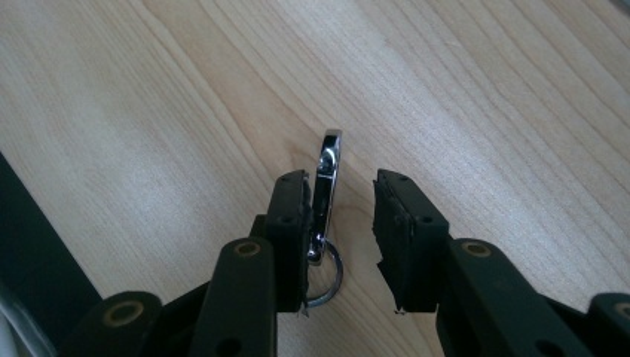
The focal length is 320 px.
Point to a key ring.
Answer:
(327,158)

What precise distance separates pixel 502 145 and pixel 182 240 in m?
0.13

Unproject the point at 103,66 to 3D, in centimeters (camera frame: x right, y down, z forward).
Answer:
(-9.0, -4.8, 13.6)

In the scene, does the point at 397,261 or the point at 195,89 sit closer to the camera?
the point at 397,261

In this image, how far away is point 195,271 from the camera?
13.0 centimetres

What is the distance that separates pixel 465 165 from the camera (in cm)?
12.2

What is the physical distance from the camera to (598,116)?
11.9 cm

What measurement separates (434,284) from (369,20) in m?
0.10

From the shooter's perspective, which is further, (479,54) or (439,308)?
(479,54)

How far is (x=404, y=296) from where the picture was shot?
0.254 feet

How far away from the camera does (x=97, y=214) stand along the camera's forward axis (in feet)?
0.44

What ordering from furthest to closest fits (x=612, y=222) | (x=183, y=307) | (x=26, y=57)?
(x=26, y=57)
(x=612, y=222)
(x=183, y=307)

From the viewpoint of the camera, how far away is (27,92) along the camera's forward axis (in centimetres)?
13.9

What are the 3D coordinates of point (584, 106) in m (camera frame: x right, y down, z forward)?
(0.101, -0.027, 0.119)

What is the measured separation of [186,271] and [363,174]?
8.1cm

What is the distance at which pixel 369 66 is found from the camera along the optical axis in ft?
0.41

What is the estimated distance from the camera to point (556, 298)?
4.65 inches

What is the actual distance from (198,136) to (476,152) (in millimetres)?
109
